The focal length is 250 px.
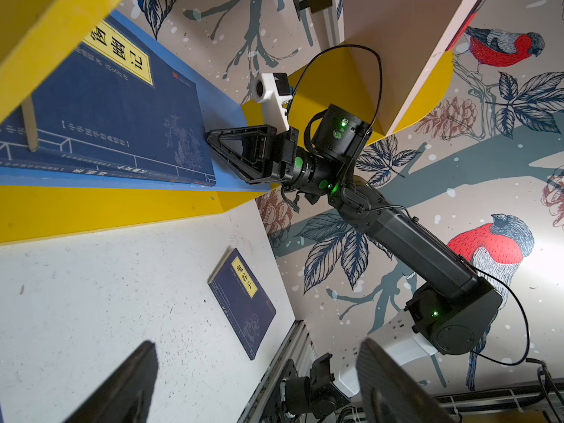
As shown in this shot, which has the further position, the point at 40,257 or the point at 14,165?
the point at 40,257

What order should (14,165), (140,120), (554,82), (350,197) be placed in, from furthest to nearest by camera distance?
(554,82) → (350,197) → (140,120) → (14,165)

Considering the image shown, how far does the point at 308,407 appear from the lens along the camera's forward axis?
528 millimetres

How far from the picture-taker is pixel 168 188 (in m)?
0.25

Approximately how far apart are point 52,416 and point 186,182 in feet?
0.76

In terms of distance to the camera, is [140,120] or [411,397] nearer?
[411,397]

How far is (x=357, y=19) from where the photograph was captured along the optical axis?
379 millimetres

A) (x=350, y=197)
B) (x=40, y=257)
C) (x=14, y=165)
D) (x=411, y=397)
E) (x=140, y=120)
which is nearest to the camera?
(x=411, y=397)

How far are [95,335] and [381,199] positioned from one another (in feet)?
1.31

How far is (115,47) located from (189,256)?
1.078 ft

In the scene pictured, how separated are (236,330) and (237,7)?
25.90 inches

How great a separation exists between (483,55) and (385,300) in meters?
0.69

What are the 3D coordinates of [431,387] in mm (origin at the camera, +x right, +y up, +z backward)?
(431, -482, -790)

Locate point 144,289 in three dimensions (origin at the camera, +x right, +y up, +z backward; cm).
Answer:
(-19.5, -10.4, -33.8)

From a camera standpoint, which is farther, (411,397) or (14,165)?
(14,165)

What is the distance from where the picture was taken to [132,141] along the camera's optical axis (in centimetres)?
19.4

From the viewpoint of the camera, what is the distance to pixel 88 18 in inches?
2.73

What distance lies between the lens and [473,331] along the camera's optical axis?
0.40 metres

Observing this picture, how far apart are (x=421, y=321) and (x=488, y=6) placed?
0.81 meters

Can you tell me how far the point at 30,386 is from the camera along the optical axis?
20.0 centimetres

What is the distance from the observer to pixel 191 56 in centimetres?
61.2

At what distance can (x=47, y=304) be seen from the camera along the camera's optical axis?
22.8 centimetres

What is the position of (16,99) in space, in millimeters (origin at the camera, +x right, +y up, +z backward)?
(-99, 39, -83)
